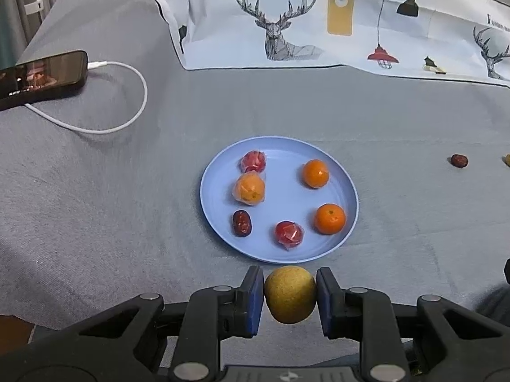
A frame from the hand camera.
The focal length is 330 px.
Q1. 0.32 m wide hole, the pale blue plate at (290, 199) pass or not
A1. Yes.

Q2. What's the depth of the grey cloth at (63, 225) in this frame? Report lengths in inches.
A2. 9.2

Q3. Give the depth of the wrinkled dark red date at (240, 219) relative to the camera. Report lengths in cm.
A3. 39.0

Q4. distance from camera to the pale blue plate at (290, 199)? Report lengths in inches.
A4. 17.3

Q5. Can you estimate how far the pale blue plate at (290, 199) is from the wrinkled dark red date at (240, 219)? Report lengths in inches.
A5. 3.2

